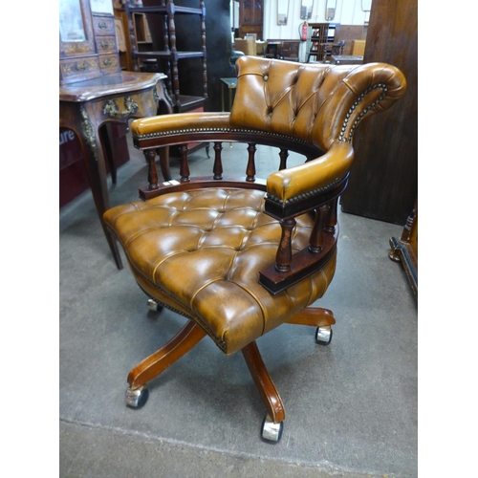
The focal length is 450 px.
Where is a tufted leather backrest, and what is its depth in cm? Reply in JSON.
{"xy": [311, 97], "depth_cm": 118.3}
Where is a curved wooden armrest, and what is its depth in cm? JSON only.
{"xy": [311, 179], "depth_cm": 85.4}
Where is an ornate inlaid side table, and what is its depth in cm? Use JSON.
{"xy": [103, 110], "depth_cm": 153.8}
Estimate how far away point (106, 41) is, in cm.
191.0
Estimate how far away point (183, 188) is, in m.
1.360
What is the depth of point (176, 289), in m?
0.964
